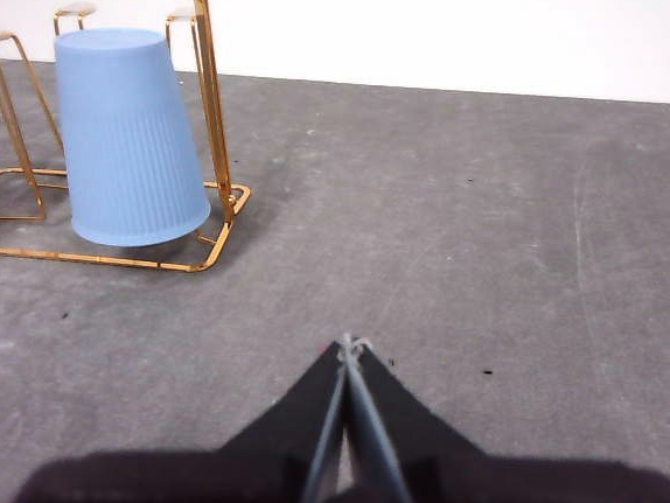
Operator: Tell me the distance from the camera to pixel [546, 173]. Tell me briefly.
Robot: I'd say 50.0 centimetres.
Operator: Tell me the distance from the camera to pixel [248, 410]. Tell me briefly.
Robot: I'd say 26.5 centimetres.
Operator: Tell me the distance from the camera to pixel [274, 398]. Tell me briefly.
Robot: I'd say 27.0 centimetres.
